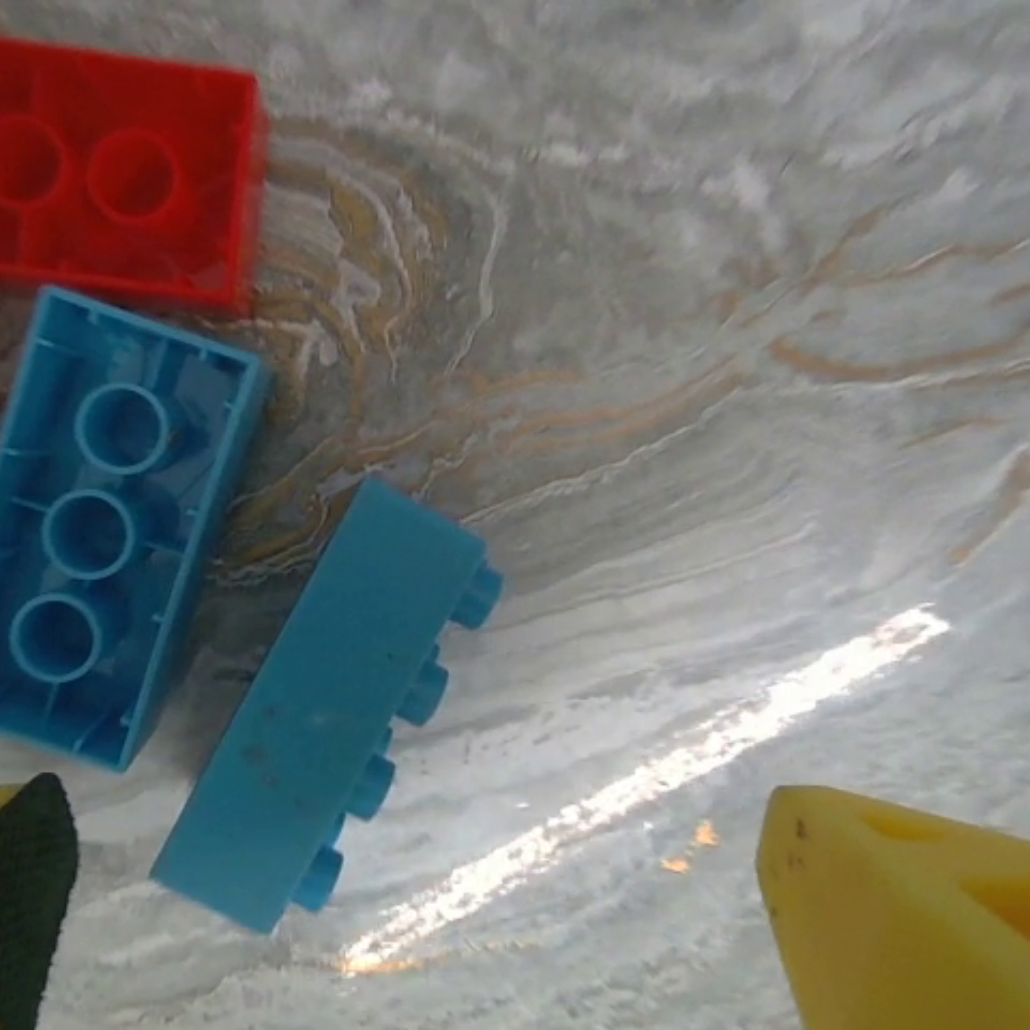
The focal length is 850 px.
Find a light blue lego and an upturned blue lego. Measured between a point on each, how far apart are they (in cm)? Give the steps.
Light blue lego: at (325, 711), depth ≈ 11.5 cm
Upturned blue lego: at (97, 526), depth ≈ 12.6 cm
Difference across the image ≈ 4.3 cm
Depth difference = 12.6 - 11.5 = 1.1 cm
Total distance = sqrt(difference across the image^2 + depth difference^2) = sqrt(4.3^2 + 1.1^2) = 4.4 cm
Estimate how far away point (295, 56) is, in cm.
13.7
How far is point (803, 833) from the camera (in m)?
0.08
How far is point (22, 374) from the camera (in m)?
0.12
